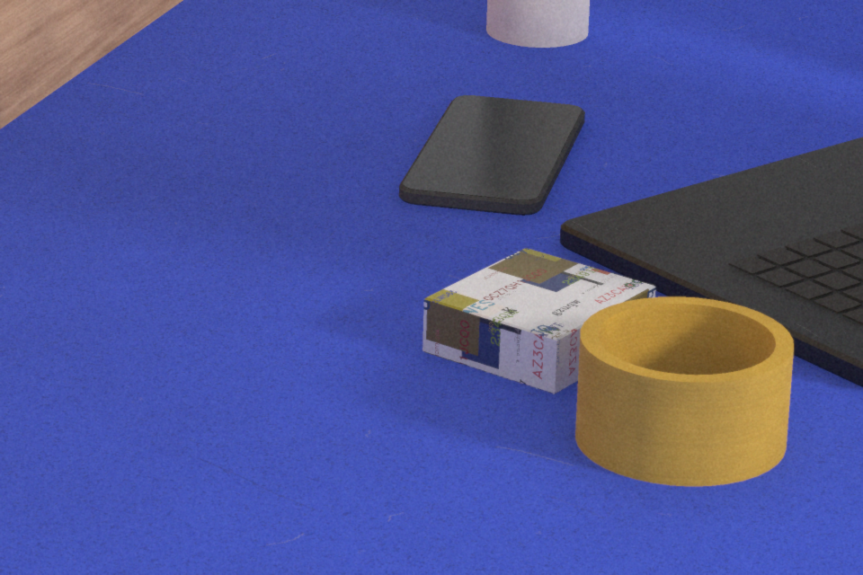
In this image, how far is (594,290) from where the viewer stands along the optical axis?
1506mm

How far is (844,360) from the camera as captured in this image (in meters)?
1.483

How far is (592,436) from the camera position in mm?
1399

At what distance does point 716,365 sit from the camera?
1448mm

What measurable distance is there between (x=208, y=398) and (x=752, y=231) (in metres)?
0.317

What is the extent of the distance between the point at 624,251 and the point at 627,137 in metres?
0.193

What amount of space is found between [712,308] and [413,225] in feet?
0.820

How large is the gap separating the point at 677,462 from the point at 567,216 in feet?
1.010

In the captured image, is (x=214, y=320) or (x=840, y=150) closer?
(x=214, y=320)

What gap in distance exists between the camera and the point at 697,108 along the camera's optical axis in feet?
5.977

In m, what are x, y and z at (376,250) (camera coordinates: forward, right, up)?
(1.617, -0.027, 0.018)

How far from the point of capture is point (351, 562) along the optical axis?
1.311m

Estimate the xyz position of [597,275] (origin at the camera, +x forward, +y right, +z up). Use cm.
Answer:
(152.3, 7.7, 0.6)

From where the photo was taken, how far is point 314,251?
1.614 metres

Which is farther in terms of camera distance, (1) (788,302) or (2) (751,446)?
(1) (788,302)

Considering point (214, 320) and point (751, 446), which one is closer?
point (751, 446)

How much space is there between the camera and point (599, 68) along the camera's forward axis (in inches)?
74.01
